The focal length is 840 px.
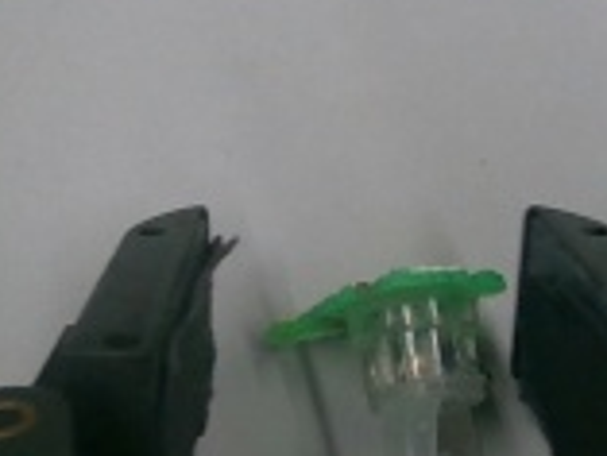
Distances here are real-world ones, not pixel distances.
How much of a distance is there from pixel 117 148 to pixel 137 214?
0.01 metres

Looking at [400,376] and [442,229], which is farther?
[442,229]

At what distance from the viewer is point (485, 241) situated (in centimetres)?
11.9

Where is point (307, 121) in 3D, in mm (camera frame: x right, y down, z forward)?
(1, -16, 126)

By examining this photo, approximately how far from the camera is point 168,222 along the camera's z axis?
0.09 meters

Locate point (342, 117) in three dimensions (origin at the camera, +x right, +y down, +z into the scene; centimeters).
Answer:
(0.6, -1.7, 12.6)

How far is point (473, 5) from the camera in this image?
13.4 centimetres

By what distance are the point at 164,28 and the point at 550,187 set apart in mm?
64

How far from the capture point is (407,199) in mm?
121

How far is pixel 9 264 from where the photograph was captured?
11.6 centimetres

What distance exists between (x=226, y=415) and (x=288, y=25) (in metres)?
0.06

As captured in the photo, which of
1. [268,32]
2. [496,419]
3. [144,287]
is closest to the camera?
[144,287]

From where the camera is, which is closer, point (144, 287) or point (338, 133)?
point (144, 287)

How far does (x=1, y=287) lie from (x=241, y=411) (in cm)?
3.7

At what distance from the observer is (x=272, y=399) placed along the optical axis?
0.11 metres

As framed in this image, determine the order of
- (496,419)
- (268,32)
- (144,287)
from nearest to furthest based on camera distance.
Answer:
(144,287) < (496,419) < (268,32)

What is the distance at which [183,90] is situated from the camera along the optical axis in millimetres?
127

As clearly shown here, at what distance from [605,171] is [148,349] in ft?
0.27

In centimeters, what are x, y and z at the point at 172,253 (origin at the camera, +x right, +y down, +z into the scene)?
(-1.3, 0.3, 8.6)

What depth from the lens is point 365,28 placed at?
5.20 inches

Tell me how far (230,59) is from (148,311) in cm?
6.5

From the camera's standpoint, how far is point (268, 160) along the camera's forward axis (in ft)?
0.40

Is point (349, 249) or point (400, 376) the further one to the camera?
point (349, 249)
